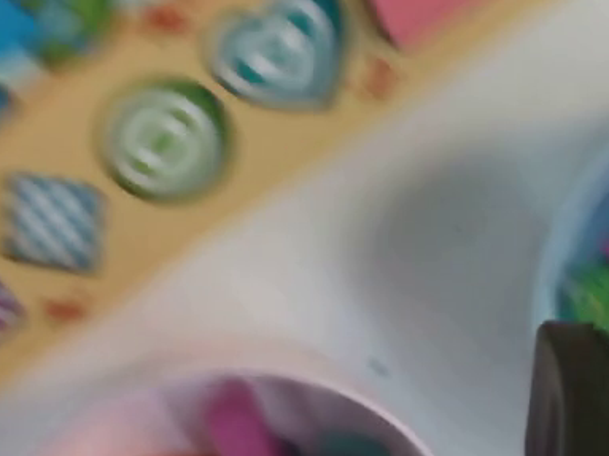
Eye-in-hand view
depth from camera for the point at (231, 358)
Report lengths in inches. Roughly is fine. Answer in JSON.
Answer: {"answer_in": 10}
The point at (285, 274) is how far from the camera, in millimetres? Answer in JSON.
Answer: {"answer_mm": 264}
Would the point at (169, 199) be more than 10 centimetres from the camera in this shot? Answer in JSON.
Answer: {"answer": true}
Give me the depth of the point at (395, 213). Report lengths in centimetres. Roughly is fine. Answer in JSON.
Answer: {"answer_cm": 26}
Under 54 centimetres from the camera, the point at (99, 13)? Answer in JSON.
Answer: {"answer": true}
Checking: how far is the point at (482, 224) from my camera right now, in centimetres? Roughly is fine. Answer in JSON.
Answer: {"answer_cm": 26}
